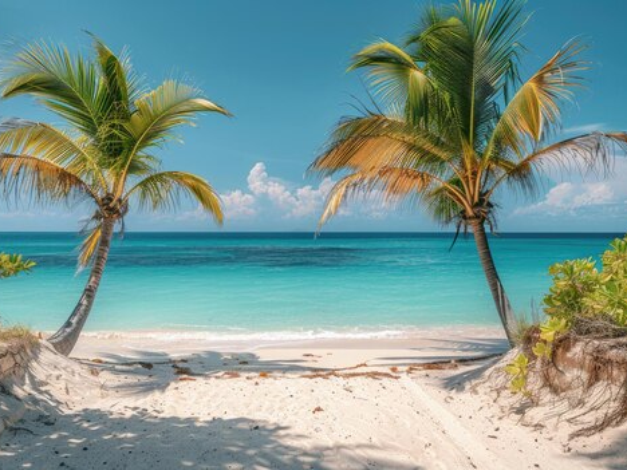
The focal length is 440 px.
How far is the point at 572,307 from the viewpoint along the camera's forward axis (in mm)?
4755

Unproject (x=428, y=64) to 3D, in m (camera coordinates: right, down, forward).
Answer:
(1.90, -2.84, 7.47)

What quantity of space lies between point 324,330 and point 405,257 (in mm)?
30080

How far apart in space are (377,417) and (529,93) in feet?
17.4

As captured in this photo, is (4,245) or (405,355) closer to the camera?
(405,355)

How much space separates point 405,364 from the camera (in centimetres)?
719

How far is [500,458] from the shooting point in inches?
138

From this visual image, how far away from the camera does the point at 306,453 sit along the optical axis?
129 inches

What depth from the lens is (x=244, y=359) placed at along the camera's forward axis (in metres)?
7.78

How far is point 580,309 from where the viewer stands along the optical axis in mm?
4687

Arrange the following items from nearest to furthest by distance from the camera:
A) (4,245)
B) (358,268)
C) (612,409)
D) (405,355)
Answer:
1. (612,409)
2. (405,355)
3. (358,268)
4. (4,245)

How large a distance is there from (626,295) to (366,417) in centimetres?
240

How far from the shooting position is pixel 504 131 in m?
7.20

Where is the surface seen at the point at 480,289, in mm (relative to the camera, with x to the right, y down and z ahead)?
(7376, 2435, 19956)

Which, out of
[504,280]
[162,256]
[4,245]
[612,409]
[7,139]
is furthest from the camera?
[4,245]

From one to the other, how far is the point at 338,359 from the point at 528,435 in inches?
161

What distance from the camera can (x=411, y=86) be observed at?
23.5 ft

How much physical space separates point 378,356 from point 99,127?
6178mm

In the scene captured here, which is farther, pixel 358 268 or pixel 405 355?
pixel 358 268

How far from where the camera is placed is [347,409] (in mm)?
4395

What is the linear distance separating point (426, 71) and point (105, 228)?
6.14m

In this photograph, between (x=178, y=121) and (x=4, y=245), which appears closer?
(x=178, y=121)

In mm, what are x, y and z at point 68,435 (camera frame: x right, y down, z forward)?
(-1984, 1630, 3496)
